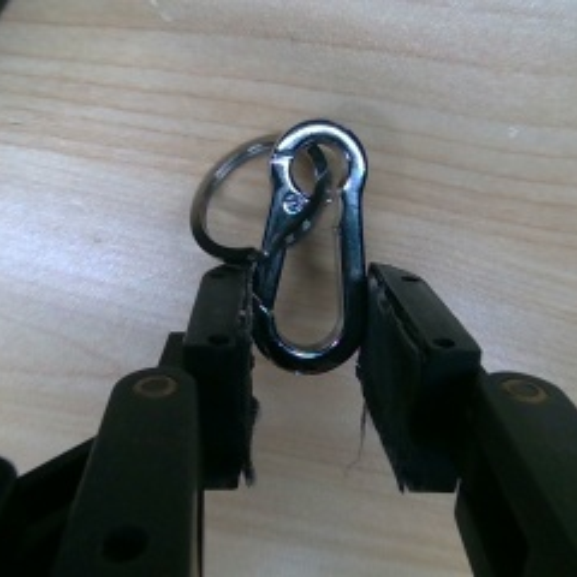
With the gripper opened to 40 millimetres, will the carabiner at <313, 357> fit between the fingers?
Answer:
yes
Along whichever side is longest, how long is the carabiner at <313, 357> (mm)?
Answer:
50 millimetres
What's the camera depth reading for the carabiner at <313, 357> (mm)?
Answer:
100 millimetres
